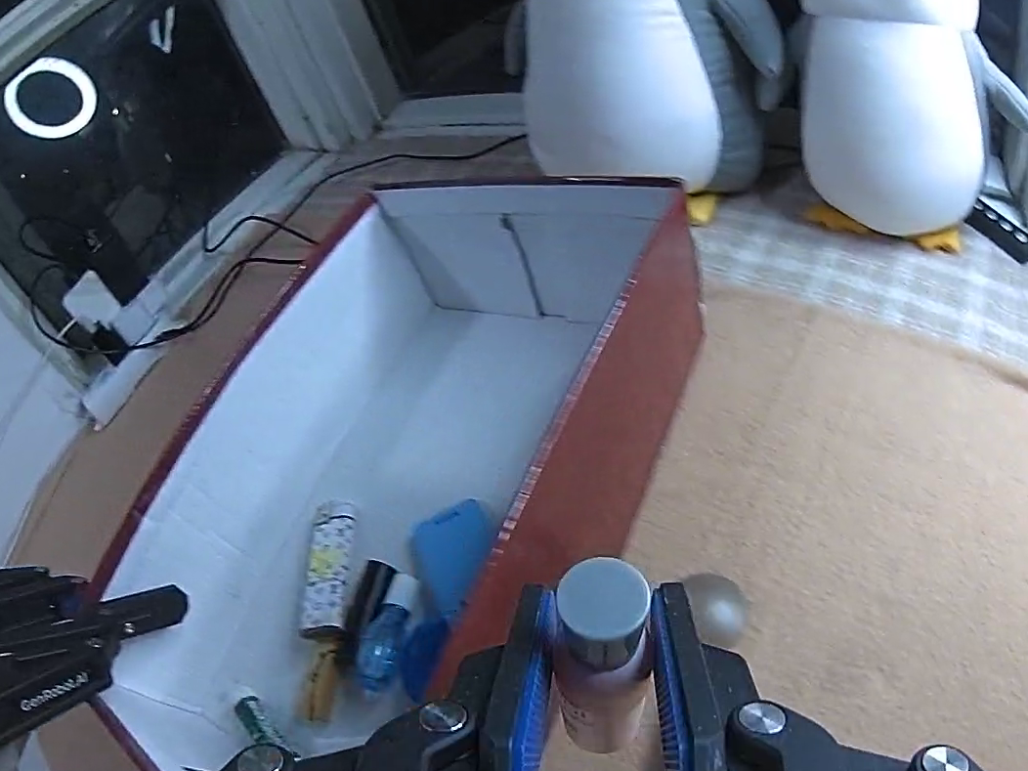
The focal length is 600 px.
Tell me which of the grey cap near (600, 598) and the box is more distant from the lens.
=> box
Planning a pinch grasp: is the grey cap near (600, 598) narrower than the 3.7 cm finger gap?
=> yes
